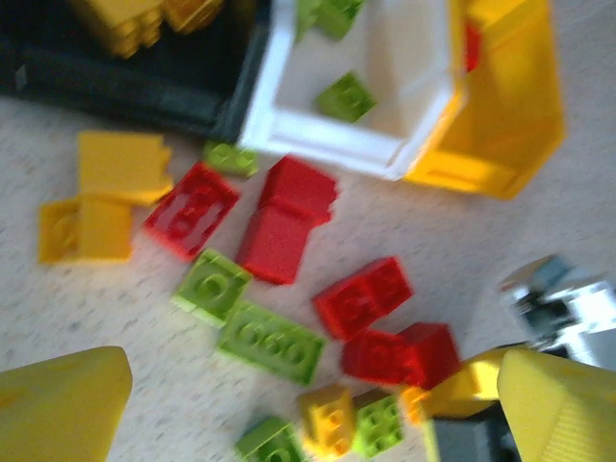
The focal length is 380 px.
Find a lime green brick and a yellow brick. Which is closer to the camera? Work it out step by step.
Lime green brick: at (215, 283), depth ≈ 20.9 cm
Yellow brick: at (122, 166), depth ≈ 18.7 cm
Comparison: 18.7 < 20.9
Answer: yellow brick
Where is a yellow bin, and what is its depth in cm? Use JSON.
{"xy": [507, 129], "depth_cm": 33.4}
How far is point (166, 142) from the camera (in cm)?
22.8
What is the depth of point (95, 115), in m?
0.214
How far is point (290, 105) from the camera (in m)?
0.271
